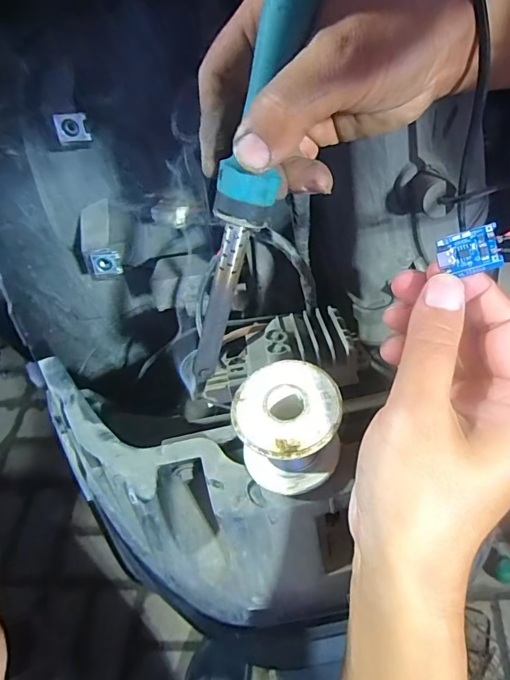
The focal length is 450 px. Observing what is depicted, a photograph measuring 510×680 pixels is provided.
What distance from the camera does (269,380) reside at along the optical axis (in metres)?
0.23

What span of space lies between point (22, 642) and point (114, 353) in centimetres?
77.4

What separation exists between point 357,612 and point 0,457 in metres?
1.12

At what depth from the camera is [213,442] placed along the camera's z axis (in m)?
0.27

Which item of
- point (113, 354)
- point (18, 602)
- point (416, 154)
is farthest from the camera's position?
point (18, 602)

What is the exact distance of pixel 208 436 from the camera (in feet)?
0.91

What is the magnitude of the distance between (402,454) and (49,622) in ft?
3.27

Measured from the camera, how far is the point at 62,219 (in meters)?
0.35

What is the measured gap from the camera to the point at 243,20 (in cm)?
18.9

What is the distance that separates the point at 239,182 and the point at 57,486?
1047 mm

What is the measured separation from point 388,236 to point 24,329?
26.4 centimetres

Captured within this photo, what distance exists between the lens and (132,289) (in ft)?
1.33

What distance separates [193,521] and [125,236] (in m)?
0.23

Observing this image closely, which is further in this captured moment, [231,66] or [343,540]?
[343,540]

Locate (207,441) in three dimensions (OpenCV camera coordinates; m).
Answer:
(-0.026, 0.059, 0.268)

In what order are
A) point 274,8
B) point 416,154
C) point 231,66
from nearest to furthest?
1. point 274,8
2. point 231,66
3. point 416,154

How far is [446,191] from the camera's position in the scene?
0.796 feet

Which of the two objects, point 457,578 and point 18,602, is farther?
point 18,602

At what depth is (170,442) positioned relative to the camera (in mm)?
273

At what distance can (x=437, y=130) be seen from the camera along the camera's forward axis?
252mm

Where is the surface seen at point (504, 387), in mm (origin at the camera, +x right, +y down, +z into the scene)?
(110, 21, 185)

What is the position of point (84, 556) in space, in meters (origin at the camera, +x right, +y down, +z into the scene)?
(-0.353, 0.455, 0.996)

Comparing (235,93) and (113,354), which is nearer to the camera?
(235,93)
